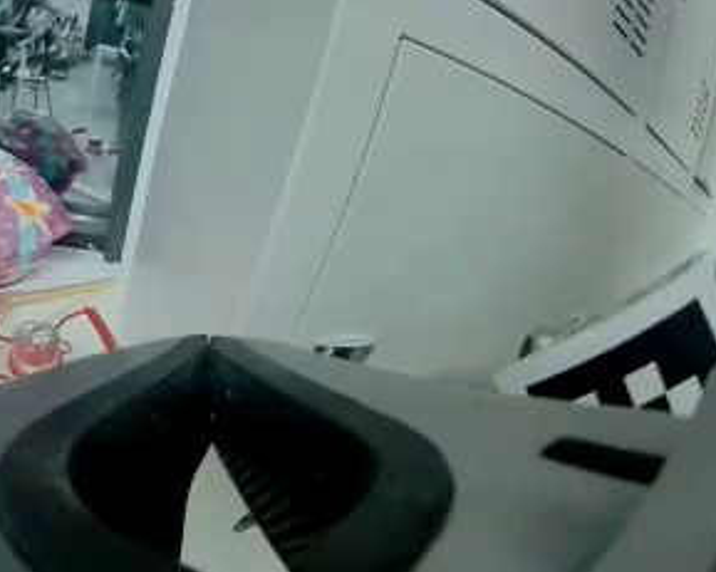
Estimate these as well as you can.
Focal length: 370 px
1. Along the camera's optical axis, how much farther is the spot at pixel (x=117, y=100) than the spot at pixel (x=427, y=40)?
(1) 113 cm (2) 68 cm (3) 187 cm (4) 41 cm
2
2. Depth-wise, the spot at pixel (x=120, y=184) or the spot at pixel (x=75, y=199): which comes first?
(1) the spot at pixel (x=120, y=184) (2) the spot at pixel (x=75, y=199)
1
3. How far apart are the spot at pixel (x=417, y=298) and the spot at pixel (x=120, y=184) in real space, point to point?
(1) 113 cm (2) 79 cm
2
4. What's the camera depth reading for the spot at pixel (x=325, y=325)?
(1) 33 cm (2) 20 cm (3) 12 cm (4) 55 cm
2
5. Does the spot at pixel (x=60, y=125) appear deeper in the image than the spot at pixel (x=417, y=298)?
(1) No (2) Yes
2
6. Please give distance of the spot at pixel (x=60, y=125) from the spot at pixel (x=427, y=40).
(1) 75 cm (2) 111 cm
2
